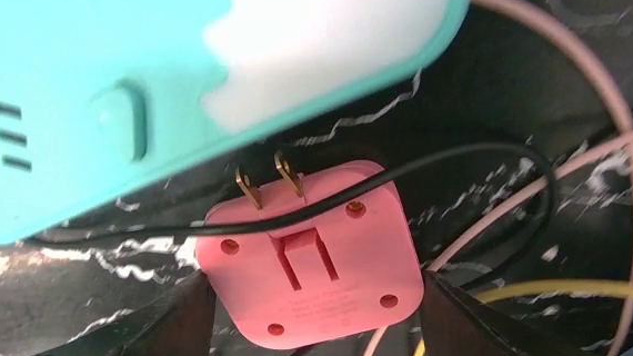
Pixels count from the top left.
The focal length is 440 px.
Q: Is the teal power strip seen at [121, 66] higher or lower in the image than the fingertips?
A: Higher.
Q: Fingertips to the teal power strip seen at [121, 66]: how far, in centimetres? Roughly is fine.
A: Around 9cm.
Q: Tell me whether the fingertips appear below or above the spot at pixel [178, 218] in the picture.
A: Below.
